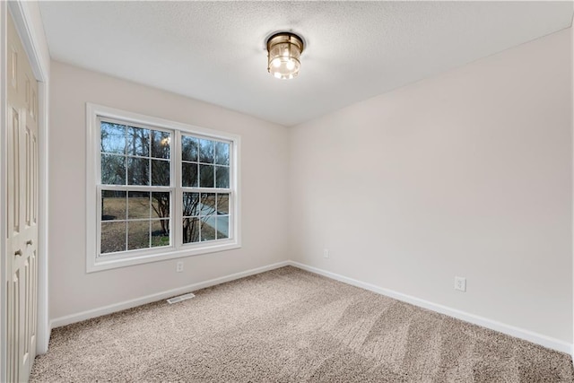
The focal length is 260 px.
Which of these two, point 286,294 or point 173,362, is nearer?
point 173,362

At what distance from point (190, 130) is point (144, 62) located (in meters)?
0.93

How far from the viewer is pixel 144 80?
8.74 ft

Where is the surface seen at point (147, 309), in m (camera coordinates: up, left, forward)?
(-1.19, 1.41, 2.60)

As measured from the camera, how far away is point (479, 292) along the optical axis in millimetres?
2285

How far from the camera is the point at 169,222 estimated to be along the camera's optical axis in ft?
10.0

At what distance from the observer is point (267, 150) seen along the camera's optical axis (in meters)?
3.98

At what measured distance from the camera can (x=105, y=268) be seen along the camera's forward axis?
2.50 m

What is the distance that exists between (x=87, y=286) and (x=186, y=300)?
92cm

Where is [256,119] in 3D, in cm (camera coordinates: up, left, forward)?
(107, 46, 384)

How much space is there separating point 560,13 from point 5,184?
328 centimetres

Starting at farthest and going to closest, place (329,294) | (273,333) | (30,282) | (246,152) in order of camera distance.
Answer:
(246,152), (329,294), (273,333), (30,282)

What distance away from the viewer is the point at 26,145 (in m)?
1.49

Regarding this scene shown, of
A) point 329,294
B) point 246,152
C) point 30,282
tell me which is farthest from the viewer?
point 246,152

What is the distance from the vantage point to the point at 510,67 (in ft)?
6.98

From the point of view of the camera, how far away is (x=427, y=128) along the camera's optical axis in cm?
262

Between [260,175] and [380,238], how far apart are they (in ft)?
6.26

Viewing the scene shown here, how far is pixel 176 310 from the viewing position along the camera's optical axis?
2.58m

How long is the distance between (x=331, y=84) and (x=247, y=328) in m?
2.54

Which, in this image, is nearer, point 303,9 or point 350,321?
point 303,9

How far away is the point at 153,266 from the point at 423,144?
3162 mm

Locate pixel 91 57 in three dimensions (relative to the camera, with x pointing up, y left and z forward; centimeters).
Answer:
(116, 170, 223)

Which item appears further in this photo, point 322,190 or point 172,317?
point 322,190
